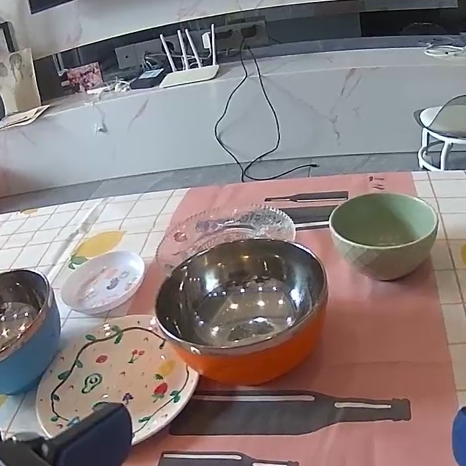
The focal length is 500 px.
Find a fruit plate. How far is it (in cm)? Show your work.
Position in the image: (211, 228)
Edge pixels: (157, 249), (287, 215)
Span in pixels = √((287 − 157)² + (249 − 215)²) = 134 px
Real span ≈ 15.2 cm
Distance from the camera = focal length × real span ÷ span in pixels = 500 × 15.2 ÷ 134 = 56.7 cm
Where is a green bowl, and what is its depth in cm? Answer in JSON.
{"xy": [377, 248], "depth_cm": 40.9}
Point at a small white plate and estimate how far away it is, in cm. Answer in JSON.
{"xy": [108, 278], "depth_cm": 52.0}
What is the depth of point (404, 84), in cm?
144.4
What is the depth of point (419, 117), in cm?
136.0
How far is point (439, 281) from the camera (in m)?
0.449
